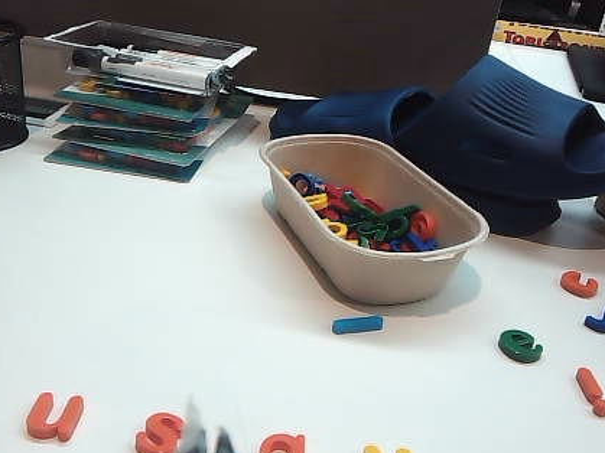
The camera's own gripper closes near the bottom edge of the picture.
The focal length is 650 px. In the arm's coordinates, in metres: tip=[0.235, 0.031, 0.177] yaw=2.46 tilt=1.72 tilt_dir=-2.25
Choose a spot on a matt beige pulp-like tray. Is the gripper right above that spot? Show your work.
Matt beige pulp-like tray: at (368, 218)
Spot straight below the gripper: below the picture
Error right in the picture ≈ 0.087 m
Error up in the picture ≈ 0.368 m
Picture right, in the arm's axes = (cos(yaw), sin(yaw)) = (cos(2.46), sin(2.46)) = (-0.777, 0.630)
Picture up, in the arm's axes = (-sin(yaw), cos(yaw)) = (-0.630, -0.777)
Move = error right * picture right + error up * picture up = 0.087 * (-0.777, 0.630) + 0.368 * (-0.630, -0.777) = (-0.299, -0.231) m
Target = tip + move = (0.235, 0.031) + (-0.299, -0.231) = (-0.064, -0.200) m
Length of the move = sqrt((-0.299)^2 + (-0.231)^2) = 0.378 m
Lined up (within 0.02 m)? 0.378 >= 0.02, so no
